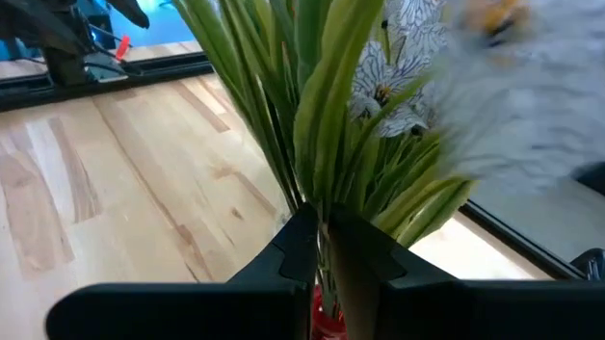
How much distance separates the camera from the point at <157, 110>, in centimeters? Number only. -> 54.3
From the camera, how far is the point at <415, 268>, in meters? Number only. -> 0.064
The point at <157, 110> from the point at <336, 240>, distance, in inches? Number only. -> 21.2
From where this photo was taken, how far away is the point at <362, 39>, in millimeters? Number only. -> 86
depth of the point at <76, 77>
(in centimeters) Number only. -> 51.9
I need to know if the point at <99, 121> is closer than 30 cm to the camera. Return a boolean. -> false
